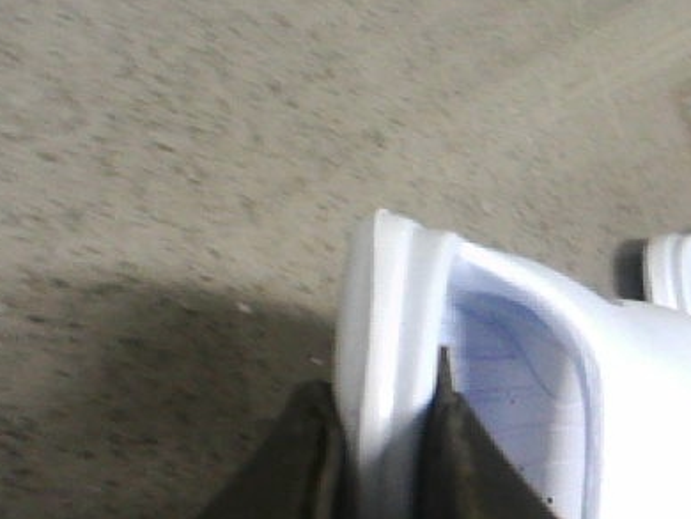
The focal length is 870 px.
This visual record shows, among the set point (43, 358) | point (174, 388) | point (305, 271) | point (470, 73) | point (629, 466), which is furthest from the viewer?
point (470, 73)

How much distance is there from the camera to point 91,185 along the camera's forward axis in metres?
0.232

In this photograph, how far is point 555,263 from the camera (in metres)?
0.387

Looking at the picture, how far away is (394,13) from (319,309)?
0.154 m

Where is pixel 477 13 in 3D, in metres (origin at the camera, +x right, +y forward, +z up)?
(0.064, 0.419, 0.119)

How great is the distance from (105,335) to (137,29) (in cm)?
9.7

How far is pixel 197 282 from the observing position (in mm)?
245

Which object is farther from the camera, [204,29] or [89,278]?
[204,29]

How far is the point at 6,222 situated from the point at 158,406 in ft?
0.190

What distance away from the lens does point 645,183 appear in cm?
48.9

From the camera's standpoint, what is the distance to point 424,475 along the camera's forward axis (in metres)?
0.109

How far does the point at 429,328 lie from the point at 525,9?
37.5 cm

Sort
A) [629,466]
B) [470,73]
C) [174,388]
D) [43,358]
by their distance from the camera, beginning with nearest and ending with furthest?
[629,466] → [43,358] → [174,388] → [470,73]

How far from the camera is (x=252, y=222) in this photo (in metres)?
0.267

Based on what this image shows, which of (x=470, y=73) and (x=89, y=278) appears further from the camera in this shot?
(x=470, y=73)

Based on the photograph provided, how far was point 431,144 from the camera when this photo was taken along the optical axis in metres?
0.350

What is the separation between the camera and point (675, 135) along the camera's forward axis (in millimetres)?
551

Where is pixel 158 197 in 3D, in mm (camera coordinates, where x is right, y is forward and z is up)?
(-52, 246, 17)

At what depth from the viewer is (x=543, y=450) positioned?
0.578ft

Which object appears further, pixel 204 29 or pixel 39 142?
pixel 204 29

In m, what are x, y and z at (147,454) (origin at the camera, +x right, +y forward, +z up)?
(-0.048, 0.216, -0.048)

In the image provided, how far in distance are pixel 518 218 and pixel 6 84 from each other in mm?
223

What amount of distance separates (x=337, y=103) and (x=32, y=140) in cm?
12.2
